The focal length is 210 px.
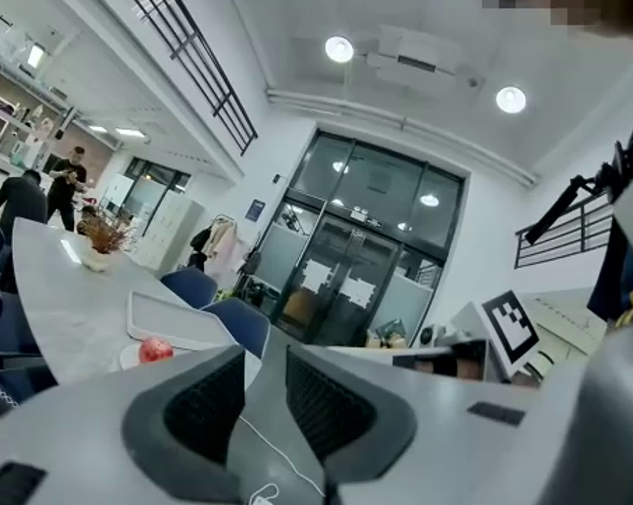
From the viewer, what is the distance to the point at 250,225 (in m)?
4.015

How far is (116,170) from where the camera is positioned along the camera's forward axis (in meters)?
4.330

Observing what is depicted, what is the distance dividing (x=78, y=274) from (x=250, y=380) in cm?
71.2

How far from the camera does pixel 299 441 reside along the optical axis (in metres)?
1.340

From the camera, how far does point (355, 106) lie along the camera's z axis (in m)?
3.931

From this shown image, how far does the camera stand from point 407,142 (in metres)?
4.153

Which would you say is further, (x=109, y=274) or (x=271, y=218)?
(x=271, y=218)

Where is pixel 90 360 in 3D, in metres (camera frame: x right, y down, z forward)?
(-0.436, 0.232, 0.245)

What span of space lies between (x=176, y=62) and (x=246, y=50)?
1.856 m

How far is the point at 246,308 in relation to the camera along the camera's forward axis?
1.079m

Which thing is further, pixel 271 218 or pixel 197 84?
pixel 271 218

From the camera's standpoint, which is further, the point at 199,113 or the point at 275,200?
the point at 275,200

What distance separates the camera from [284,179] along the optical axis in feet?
13.787

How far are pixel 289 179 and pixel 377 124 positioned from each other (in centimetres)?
226.7

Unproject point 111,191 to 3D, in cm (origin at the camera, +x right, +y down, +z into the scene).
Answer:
(-565.4, -174.9, 403.3)

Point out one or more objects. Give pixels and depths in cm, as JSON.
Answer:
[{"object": "apple", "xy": [154, 349], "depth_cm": 34.6}]

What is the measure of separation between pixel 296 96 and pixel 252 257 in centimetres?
372.6

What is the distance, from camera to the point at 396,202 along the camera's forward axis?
4.325m
